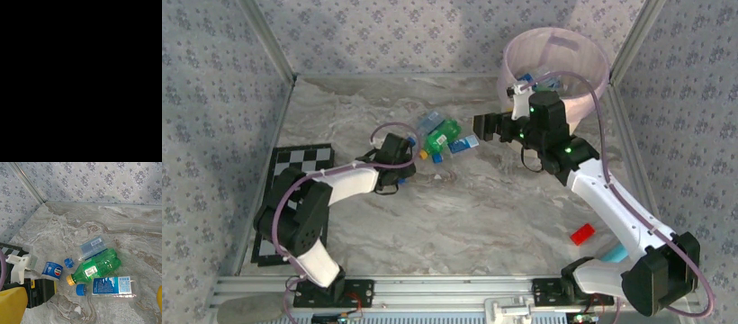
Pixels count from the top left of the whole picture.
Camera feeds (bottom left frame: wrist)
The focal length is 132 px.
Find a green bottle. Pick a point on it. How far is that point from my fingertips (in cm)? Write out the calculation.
Where the fingertips would meet: pixel (92, 292), depth: about 9.3 cm
Green bottle: pixel (98, 266), depth: about 35.0 cm
Forward = object depth - fingertip depth = 35.0 - 9.3 = 25.7 cm
Right of the fingertips: about 2.1 cm
Down from the fingertips: about 2.6 cm
Distance = sqrt(forward^2 + right^2 + down^2) = sqrt(25.7^2 + 2.1^2 + 2.6^2) = 25.9 cm
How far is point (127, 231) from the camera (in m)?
0.457
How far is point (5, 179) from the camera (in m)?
0.651
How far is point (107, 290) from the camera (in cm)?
30.7
